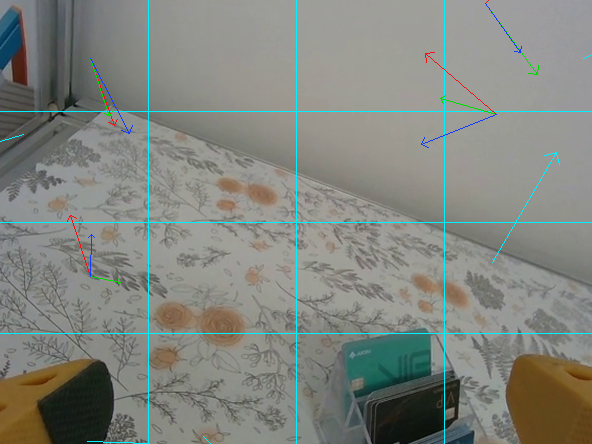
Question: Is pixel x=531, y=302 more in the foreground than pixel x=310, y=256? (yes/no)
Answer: No

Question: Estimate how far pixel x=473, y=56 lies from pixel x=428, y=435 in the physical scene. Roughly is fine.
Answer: Straight line: 0.44 metres.

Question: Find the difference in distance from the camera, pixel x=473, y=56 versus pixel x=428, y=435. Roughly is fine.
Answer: 0.21 metres more distance.

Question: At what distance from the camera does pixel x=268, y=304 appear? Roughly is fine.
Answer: That's 0.39 metres.

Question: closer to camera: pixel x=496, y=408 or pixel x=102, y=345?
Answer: It's pixel x=102, y=345.

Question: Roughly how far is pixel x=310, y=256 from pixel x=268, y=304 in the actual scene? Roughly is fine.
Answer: About 0.09 metres apart.

